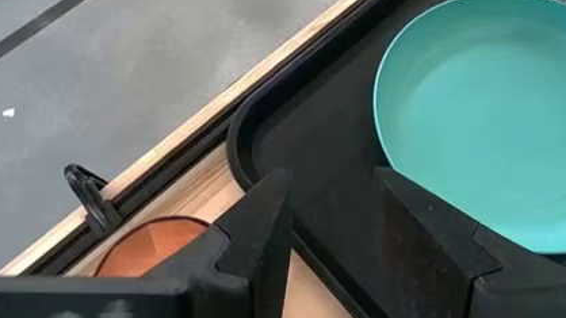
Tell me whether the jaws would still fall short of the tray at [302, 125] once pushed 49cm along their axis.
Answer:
no
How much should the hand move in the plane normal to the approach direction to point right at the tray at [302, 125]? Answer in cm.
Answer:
0.7 to the left, 10.5 down
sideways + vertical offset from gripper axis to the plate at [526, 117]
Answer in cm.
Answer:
20.4 to the right, 8.8 down
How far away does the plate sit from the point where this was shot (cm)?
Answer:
41.2
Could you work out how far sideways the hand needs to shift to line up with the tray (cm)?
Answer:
0.7 to the left
